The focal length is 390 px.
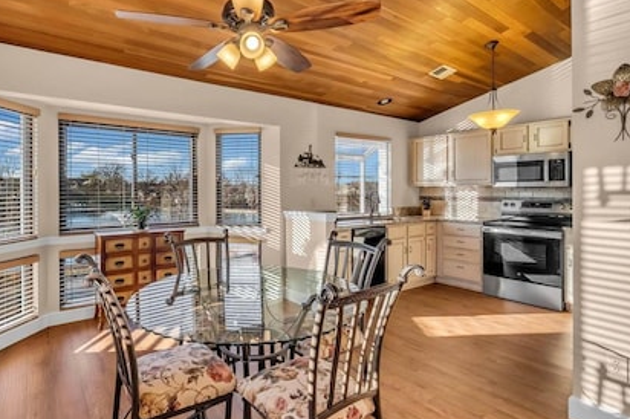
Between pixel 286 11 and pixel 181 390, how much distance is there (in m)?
2.64

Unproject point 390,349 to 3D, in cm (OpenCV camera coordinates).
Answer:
(58, 115, 348)

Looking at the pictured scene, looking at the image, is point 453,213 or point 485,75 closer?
point 485,75

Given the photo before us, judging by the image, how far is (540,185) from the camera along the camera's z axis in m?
5.03

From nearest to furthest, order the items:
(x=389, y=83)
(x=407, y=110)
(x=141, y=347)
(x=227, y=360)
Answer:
1. (x=227, y=360)
2. (x=141, y=347)
3. (x=389, y=83)
4. (x=407, y=110)

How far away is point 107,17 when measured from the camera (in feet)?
8.55

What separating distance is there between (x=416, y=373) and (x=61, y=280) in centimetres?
326

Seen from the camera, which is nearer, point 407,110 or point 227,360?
point 227,360

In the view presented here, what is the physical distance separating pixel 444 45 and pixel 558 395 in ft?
10.0

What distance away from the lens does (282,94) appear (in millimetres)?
4559

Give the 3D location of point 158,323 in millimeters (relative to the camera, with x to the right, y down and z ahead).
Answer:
(-792, 564, 1883)

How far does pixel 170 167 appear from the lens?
4323 millimetres

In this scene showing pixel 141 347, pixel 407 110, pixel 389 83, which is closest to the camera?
pixel 141 347

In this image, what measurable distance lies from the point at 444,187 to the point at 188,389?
5.25m

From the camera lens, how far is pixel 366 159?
19.3 ft

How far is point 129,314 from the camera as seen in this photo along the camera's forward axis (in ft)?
6.71

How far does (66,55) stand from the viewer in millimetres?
2930

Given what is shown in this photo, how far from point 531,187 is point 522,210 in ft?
1.04

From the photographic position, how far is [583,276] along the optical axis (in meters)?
2.58

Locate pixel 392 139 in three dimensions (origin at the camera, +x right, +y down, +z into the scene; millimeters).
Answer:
(1081, -1061, 6062)

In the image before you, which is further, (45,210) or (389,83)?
(389,83)

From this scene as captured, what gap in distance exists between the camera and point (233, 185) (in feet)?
15.4

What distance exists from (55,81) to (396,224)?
162 inches
